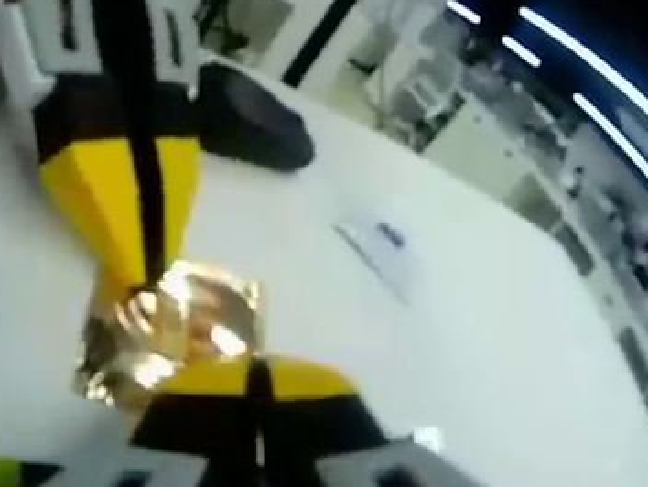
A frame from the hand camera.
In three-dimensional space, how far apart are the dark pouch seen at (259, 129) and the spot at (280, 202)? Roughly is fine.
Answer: 4 cm
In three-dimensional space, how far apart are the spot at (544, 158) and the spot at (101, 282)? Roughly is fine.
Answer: 526 cm
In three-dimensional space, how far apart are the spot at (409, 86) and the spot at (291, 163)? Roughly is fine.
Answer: 336 cm
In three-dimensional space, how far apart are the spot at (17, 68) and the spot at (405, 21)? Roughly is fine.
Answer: 440 cm
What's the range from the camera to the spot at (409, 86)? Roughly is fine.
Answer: 321 cm
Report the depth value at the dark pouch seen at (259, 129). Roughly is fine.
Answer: 21 cm
